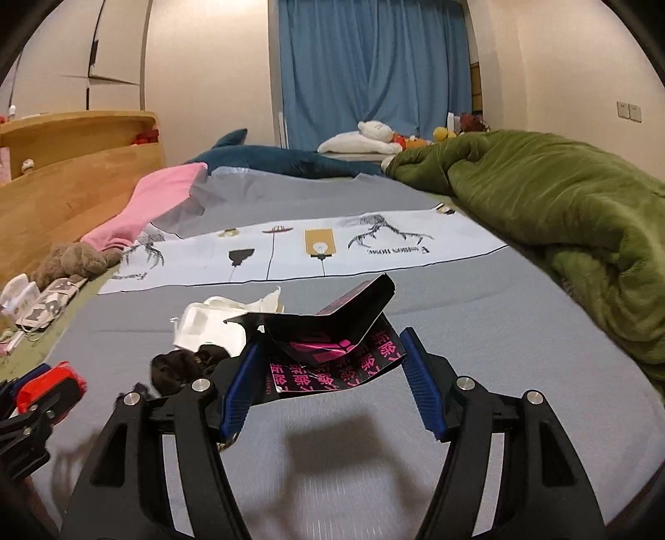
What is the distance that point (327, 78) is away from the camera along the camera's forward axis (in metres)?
1.553

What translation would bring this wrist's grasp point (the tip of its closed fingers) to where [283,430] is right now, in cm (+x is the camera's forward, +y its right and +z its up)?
(5.5, -4.3, -9.8)

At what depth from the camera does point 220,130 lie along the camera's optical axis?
1119 mm

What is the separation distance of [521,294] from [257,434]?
15.15 inches

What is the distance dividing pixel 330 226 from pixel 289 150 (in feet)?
2.414

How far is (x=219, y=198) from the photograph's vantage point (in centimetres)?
95.0

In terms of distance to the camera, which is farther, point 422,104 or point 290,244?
point 422,104

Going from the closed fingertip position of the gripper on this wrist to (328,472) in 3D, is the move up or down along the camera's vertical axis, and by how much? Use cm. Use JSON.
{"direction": "down", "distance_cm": 11.5}

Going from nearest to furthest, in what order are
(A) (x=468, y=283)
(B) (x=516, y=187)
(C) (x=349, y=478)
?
(C) (x=349, y=478)
(A) (x=468, y=283)
(B) (x=516, y=187)

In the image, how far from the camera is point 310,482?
0.467 feet

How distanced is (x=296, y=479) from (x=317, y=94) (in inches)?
83.20

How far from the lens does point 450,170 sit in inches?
31.48

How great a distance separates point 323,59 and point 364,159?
41.47 inches

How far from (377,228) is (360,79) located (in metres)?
1.736

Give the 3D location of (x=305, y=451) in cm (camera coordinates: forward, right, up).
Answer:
(16.7, -2.2, -14.3)

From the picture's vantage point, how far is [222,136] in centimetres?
113.8

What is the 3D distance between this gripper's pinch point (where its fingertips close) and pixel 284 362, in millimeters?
37

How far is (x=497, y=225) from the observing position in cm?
50.2

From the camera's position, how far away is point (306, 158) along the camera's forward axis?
1127 millimetres

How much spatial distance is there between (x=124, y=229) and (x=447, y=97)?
7.499 feet

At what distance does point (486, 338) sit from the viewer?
0.255 m

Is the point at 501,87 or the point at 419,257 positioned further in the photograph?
the point at 501,87

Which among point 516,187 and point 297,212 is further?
point 297,212

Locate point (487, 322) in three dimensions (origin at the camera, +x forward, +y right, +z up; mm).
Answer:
(276, 196, -64)

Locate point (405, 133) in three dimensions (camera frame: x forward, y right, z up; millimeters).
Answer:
(1603, 530, 1014)

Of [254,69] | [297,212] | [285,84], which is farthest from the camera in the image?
[285,84]

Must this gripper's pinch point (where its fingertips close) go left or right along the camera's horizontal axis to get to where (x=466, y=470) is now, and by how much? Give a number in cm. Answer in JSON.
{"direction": "right", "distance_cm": 3.0}
